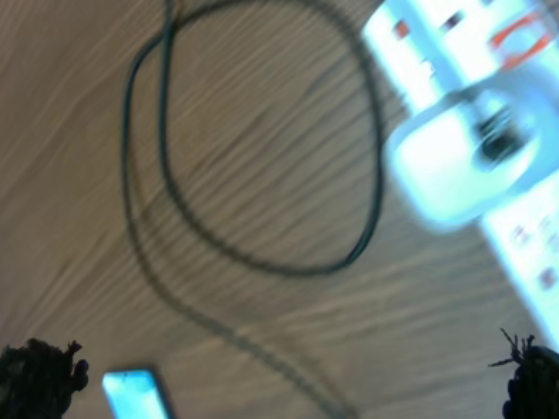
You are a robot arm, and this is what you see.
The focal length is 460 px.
| the phone horizontal side vs hand | Left |
| jaw tips to the phone forward along the approach axis | 9in |
| vertical aim offset for the phone, gripper frame | 10in down |
